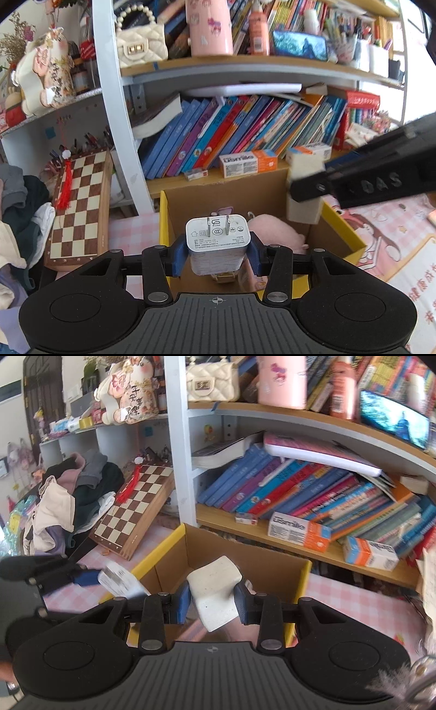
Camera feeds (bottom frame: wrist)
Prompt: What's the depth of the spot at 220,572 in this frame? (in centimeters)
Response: Roughly 14.3 cm from the viewpoint.

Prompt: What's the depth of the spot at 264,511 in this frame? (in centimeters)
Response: Roughly 47.9 cm from the viewpoint.

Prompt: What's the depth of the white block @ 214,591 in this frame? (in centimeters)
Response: Roughly 13.2 cm from the viewpoint.

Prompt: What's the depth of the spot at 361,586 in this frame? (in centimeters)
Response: Roughly 46.8 cm from the viewpoint.

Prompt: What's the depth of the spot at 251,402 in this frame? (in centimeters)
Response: Roughly 35.1 cm from the viewpoint.

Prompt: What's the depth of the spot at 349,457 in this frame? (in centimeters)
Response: Roughly 28.1 cm from the viewpoint.

